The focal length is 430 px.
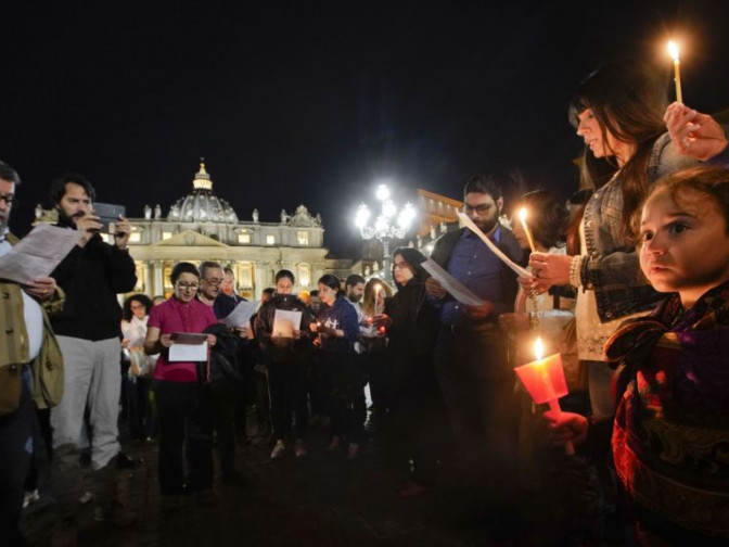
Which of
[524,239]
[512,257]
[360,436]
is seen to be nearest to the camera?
[512,257]

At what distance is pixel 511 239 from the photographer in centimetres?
383

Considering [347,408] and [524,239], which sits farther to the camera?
[347,408]

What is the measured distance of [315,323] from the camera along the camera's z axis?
244 inches

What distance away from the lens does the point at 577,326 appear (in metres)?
2.13

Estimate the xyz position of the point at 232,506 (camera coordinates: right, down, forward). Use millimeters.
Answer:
(-1255, 2217, 4120)

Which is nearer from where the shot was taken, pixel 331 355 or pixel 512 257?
pixel 512 257

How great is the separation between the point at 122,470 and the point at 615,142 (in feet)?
20.5

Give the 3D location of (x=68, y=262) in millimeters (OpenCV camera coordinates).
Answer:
(-2523, -96, 3696)

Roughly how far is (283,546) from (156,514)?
1586mm

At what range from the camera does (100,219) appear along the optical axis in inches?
151

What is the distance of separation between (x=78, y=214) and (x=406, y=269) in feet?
10.7

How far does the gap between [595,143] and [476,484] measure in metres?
2.69

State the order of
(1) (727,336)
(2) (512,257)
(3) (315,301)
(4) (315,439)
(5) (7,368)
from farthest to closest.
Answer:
1. (3) (315,301)
2. (4) (315,439)
3. (2) (512,257)
4. (5) (7,368)
5. (1) (727,336)

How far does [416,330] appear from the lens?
4612 mm

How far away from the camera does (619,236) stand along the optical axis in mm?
1899

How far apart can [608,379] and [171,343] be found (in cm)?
396

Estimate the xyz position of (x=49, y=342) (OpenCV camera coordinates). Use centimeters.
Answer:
(-223, 49, 306)

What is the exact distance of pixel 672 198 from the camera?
1244mm

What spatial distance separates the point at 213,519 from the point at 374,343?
318cm

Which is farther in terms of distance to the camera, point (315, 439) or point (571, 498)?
point (315, 439)

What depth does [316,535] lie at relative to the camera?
3360mm

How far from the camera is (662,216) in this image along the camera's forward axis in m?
1.25
